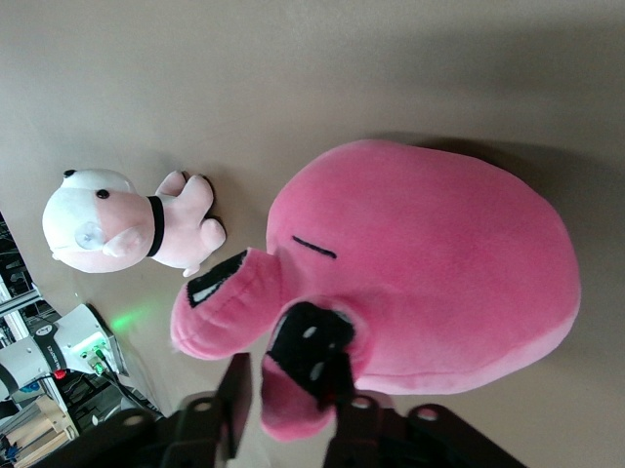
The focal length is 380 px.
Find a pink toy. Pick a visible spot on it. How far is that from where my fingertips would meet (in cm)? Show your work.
Where the fingertips would meet: at (290, 372), depth ≈ 16.4 cm
Pink toy: at (417, 260), depth ≈ 16.8 cm
Ahead = object depth − fingertip depth = 16.8 − 16.4 = 0.4 cm
Right of the fingertips ≈ 5.7 cm
Down from the fingertips ≈ -4.8 cm
Total distance = √(ahead² + right² + down²) = √(0.4² + 5.7² + (-4.8)²) = 7.5 cm
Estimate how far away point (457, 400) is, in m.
0.353
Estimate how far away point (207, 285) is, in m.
0.184
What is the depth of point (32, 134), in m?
0.826
